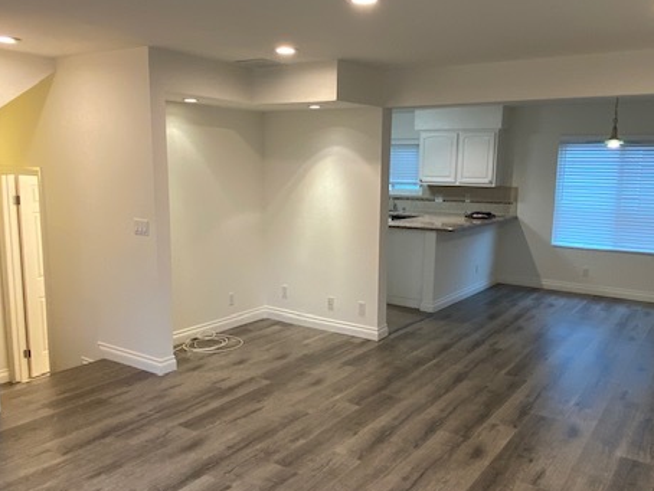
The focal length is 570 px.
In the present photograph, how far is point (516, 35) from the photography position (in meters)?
3.49

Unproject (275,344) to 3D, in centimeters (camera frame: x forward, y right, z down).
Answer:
(525, -47, 92)

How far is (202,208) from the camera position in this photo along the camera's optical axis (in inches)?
210

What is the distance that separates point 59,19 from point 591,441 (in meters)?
4.04

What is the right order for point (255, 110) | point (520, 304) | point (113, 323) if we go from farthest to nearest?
point (520, 304) → point (255, 110) → point (113, 323)

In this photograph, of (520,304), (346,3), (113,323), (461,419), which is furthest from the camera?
(520,304)

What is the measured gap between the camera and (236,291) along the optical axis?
5820 millimetres

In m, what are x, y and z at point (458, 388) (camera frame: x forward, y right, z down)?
(4.25, 1.00, 1.08)

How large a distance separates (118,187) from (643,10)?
3.68 m

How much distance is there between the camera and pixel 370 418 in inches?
146

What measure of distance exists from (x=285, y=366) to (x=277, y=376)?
0.24 metres

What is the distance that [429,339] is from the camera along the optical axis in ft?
18.0

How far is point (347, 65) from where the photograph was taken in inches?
181

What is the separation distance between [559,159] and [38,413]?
6.66m

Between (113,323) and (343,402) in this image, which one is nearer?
(343,402)

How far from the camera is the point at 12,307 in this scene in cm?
550

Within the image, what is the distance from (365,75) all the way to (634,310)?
4.37m

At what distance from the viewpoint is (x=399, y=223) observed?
6.70 m

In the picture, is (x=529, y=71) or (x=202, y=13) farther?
(x=529, y=71)

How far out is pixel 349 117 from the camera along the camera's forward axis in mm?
5321

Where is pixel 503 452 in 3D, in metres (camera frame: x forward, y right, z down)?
(3.27, 1.04, 1.22)

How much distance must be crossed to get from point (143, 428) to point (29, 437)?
25.4 inches

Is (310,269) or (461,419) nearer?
(461,419)
